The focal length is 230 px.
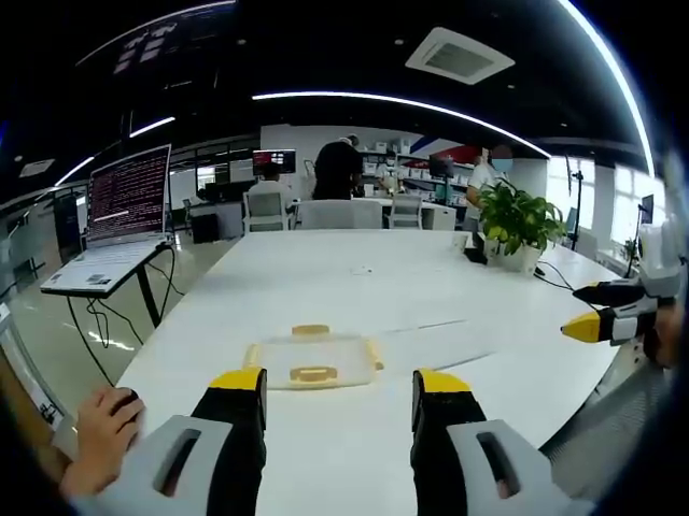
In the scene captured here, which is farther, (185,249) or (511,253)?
(185,249)

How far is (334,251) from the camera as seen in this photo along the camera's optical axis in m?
0.845

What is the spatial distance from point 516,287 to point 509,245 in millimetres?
172

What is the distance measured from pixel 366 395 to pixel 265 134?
19.047 ft

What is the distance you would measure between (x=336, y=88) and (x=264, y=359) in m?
4.484

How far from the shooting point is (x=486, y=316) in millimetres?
418

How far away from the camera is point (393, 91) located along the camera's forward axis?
10.542 ft

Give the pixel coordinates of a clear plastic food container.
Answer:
(312,358)

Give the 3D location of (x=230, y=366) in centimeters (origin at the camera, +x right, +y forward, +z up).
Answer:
(-16.7, 29.6, -15.3)

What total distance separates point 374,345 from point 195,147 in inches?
233.41

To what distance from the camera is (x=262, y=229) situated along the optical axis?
8.150 feet

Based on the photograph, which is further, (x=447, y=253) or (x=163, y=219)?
(x=447, y=253)

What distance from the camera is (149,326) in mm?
1465

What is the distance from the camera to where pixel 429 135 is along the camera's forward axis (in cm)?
507.4

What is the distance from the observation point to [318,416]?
23.0cm

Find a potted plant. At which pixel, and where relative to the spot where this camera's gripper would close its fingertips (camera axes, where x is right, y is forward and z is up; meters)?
[517,220], offset (0.623, 0.484, 0.210)

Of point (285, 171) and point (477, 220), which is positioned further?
point (285, 171)

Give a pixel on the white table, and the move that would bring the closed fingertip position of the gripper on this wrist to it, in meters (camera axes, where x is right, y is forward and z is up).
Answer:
(355, 280), offset (0.043, 0.477, 0.014)

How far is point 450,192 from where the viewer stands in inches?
154.63

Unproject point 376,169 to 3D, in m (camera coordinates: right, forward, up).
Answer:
(0.895, 5.263, 2.416)

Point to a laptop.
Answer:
[124, 215]
